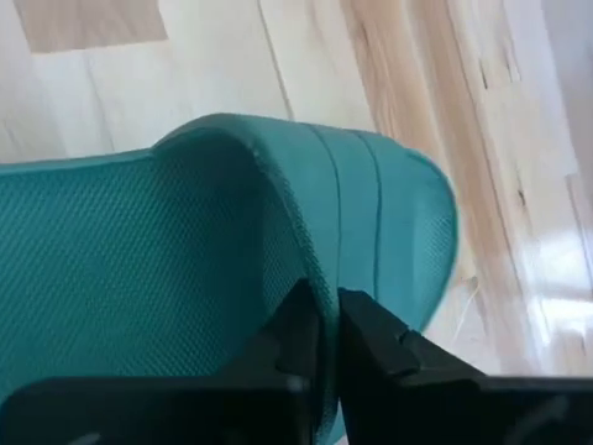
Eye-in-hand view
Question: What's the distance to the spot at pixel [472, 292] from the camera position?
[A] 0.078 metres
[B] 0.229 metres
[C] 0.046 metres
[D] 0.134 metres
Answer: B

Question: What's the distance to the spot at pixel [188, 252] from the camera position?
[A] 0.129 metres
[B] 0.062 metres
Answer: A

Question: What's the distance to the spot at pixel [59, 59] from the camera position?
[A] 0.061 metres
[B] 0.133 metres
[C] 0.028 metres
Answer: B

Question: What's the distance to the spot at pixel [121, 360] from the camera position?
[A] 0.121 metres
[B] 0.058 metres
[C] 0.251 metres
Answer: A

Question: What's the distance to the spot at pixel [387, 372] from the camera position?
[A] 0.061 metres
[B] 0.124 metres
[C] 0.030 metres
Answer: A

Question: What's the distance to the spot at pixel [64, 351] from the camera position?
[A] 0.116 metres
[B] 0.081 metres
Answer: A

